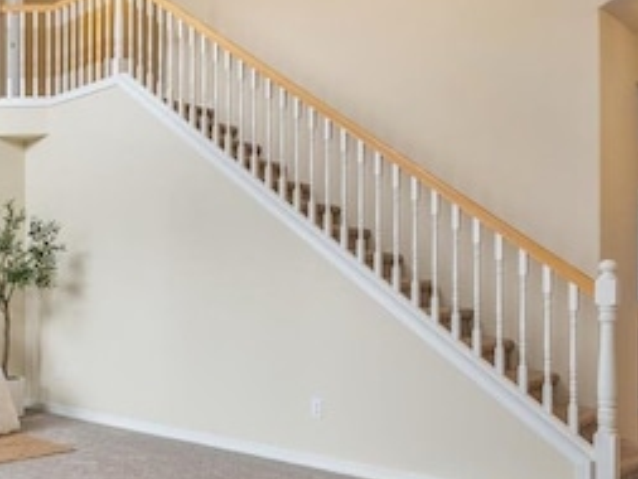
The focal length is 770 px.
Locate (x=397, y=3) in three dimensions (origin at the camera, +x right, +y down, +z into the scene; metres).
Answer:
(0.51, -1.70, 5.82)

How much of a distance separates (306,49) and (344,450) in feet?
10.5

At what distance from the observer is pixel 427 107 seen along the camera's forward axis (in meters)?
5.65

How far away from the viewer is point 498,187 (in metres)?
5.32

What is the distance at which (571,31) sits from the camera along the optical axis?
16.6 ft

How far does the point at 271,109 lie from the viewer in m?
5.41

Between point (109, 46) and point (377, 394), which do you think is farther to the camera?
point (109, 46)

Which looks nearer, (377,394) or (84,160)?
(377,394)

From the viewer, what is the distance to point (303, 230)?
487cm

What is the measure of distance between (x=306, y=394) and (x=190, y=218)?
1479mm

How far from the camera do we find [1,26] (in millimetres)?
6343

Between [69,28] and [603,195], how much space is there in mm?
4214

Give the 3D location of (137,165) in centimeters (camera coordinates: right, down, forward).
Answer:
(-138, -56, 566)

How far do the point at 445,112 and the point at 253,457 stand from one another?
265 centimetres

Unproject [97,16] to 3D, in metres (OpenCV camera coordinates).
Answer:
(-1.83, -1.85, 6.10)

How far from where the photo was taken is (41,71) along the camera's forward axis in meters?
6.51

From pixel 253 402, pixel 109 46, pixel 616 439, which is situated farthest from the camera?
pixel 109 46

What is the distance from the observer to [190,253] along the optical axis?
210 inches

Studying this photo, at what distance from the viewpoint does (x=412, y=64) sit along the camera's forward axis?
575 cm

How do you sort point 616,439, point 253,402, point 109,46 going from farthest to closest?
point 109,46
point 253,402
point 616,439

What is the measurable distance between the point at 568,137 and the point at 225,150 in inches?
83.0

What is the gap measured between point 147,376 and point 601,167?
126 inches
